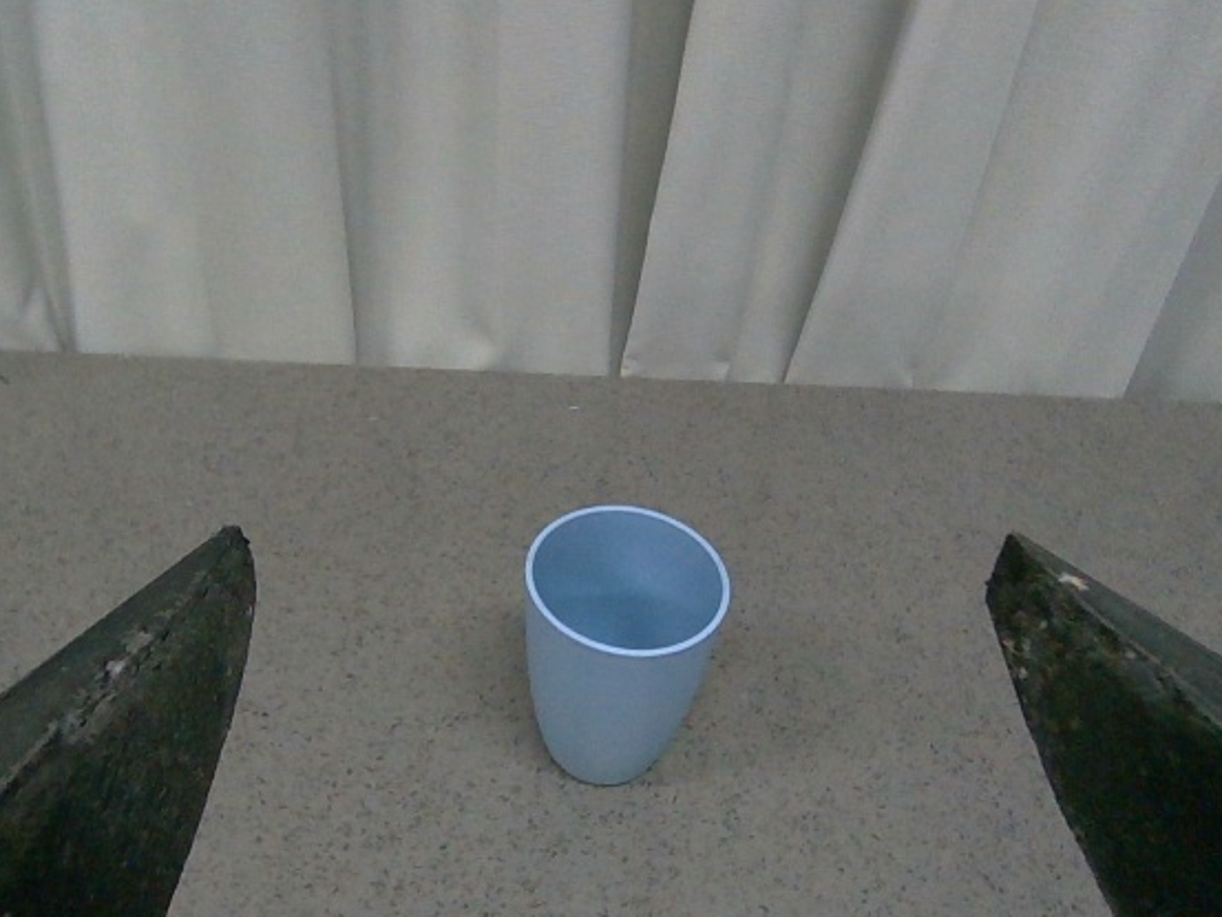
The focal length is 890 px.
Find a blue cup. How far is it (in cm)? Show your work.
Pixel: (626, 584)
Opposite edges: (628, 507), (628, 778)
Apparent span = 778 - 507 = 271 px
Real span ≈ 11.4 cm
Depth = focal length * real span / apparent span = 890 * 11.4 / 271 = 37.4 cm
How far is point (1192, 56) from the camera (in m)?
0.543
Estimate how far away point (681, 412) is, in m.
0.631
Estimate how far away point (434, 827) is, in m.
0.360
